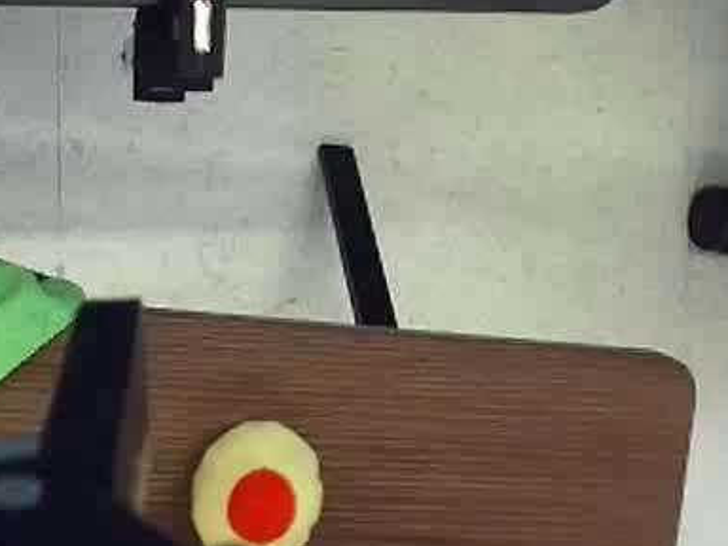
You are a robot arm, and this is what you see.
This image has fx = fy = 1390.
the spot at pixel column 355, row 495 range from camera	1.9 feet
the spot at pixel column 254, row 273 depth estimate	4.3 feet
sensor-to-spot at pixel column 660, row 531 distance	2.0 feet
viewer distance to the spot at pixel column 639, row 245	4.6 feet
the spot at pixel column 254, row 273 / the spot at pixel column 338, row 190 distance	0.4 feet
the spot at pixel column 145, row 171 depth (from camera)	4.2 feet
